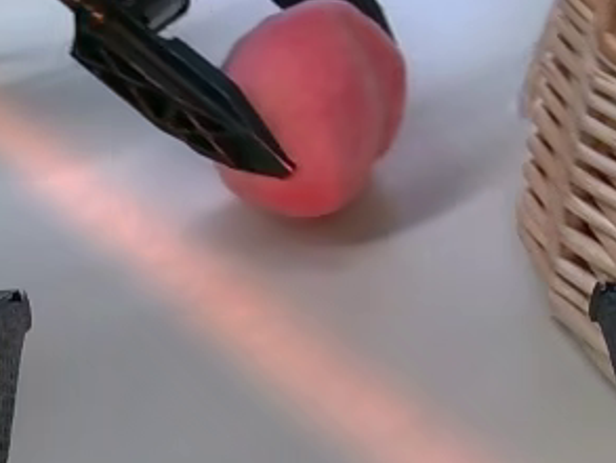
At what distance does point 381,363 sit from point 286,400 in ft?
0.10

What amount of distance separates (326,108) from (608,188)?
85 millimetres

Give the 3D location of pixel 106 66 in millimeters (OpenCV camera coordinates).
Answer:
(-63, -51, 257)

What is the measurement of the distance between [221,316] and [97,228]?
6.2 centimetres

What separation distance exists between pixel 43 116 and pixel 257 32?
127 mm

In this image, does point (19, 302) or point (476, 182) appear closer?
point (19, 302)

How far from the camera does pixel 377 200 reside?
29.0 cm

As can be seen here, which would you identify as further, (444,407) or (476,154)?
(476,154)

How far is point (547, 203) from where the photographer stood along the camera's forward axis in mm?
243

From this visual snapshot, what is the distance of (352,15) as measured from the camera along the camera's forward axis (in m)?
0.27

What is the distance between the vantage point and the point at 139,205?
291mm

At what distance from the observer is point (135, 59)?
0.803ft

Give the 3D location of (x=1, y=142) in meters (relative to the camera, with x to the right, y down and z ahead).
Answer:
(-0.124, -0.036, 0.329)

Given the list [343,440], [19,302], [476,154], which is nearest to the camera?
[19,302]

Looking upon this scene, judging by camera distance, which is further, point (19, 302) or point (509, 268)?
point (509, 268)

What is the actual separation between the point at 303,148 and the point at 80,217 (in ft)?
0.29

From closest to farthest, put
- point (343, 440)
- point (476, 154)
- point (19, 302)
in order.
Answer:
point (19, 302)
point (343, 440)
point (476, 154)

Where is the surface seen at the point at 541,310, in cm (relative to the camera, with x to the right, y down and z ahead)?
(6.9, 2.4, 25.4)

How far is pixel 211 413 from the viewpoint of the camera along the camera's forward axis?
22.6cm

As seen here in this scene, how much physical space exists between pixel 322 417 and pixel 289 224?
0.08 m

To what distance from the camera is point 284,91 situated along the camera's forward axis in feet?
0.82

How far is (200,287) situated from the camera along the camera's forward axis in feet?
0.85

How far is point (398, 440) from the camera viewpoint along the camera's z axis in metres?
0.22
